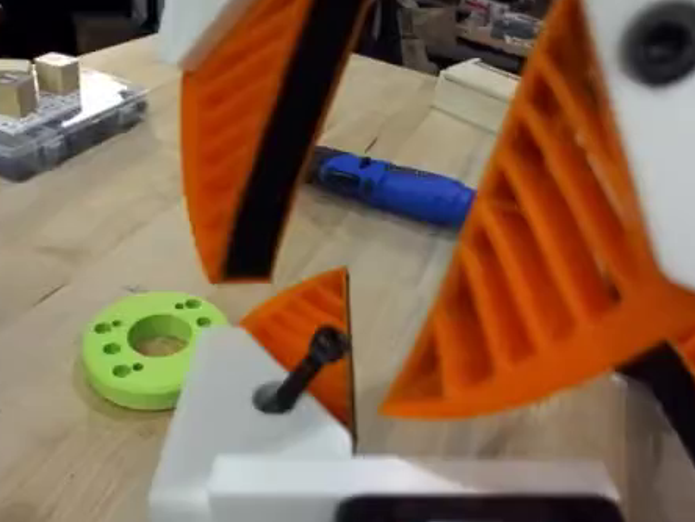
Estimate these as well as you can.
1. What's the range from the camera to pixel (486, 259)?
102 millimeters
2. Pixel (486, 259) and pixel (180, 21): distance?
93 millimeters
3. Check if pixel (124, 196) is closer to camera than pixel (33, 494).
no
